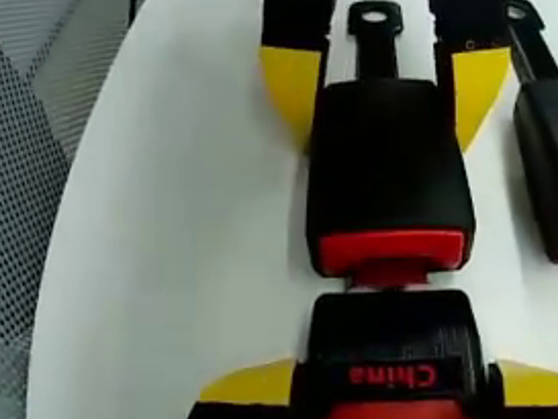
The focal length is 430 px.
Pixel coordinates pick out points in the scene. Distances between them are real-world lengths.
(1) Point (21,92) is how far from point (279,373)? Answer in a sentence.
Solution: The real-world distance between point (279,373) and point (21,92) is approximately 20.1 cm.
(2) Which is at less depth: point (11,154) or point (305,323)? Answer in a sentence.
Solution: When point (11,154) and point (305,323) are compared by distance to the camera, the closer is point (305,323).
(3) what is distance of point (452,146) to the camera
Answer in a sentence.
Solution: The estimated depth of point (452,146) from the camera is 13.4 cm.
